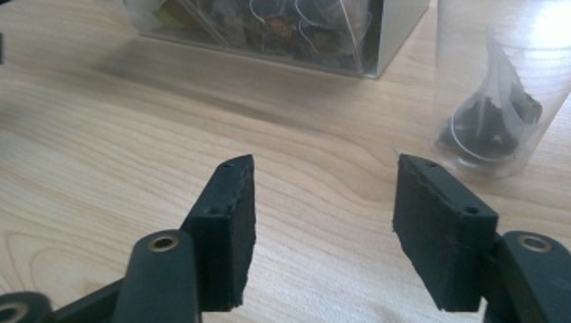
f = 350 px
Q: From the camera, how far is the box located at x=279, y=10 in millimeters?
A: It's about 211 millimetres away.
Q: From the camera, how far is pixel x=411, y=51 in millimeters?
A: It's about 259 millimetres away.
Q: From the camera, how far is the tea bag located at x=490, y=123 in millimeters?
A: It's about 145 millimetres away.
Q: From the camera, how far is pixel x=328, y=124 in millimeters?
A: It's about 217 millimetres away.
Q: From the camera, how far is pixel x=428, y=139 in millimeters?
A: It's about 193 millimetres away.
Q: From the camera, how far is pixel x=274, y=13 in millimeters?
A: It's about 217 millimetres away.
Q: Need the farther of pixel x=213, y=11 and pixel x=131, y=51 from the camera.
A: Farther: pixel x=131, y=51
